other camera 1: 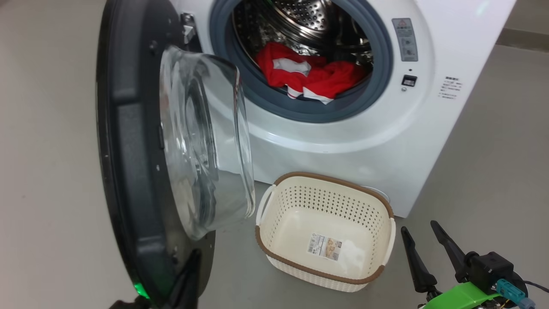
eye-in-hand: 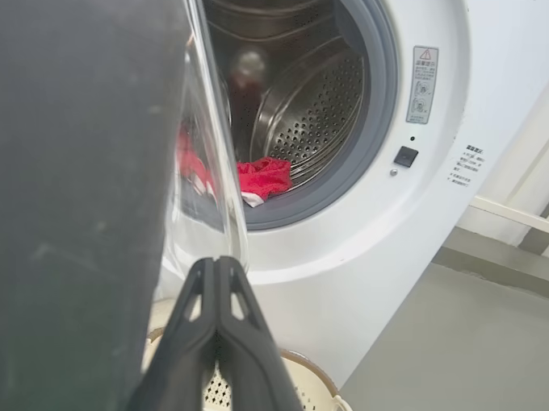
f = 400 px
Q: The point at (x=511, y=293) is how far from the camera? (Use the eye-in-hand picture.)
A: 144.0 cm, roughly.
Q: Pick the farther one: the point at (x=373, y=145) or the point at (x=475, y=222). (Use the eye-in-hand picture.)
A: My answer is the point at (x=475, y=222).
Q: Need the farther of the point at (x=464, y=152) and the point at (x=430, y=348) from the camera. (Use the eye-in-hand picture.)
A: the point at (x=430, y=348)
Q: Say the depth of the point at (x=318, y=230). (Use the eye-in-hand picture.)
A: That's 55.2 cm.
